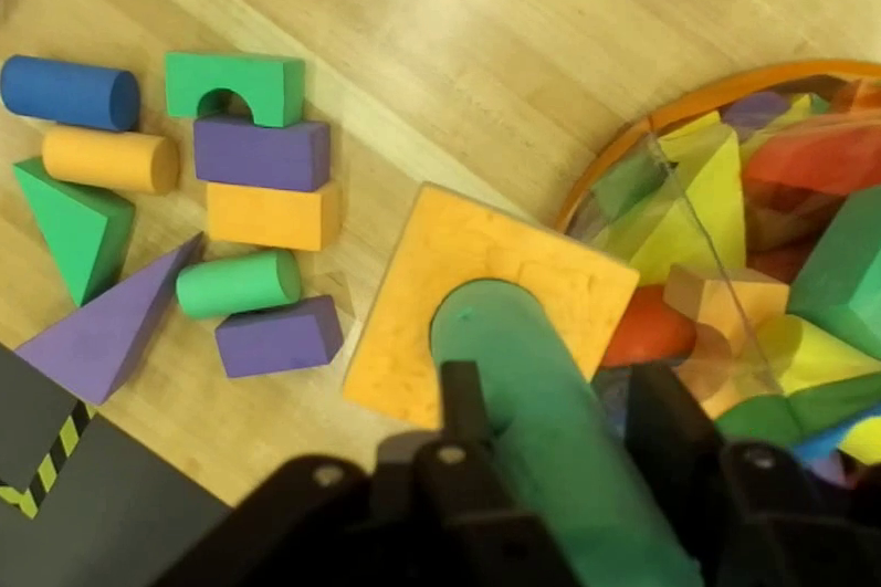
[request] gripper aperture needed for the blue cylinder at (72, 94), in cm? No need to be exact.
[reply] 4 centimetres
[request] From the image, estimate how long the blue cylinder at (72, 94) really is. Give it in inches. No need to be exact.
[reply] 3 inches
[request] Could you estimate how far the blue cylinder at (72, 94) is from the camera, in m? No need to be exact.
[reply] 0.50 metres
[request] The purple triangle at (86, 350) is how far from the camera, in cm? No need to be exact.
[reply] 56 centimetres
